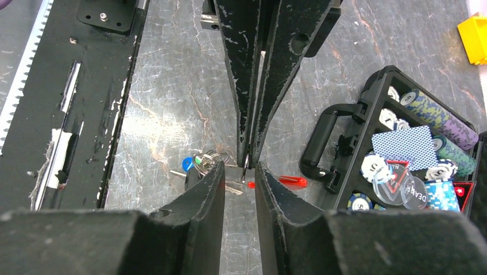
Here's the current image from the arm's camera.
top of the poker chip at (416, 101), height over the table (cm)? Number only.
7.4
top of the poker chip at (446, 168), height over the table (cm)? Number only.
7.4
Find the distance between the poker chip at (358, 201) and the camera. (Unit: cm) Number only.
33.4
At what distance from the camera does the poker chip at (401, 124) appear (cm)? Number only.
39.6
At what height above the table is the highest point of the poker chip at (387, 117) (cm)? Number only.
4.8
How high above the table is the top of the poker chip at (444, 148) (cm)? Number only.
7.7
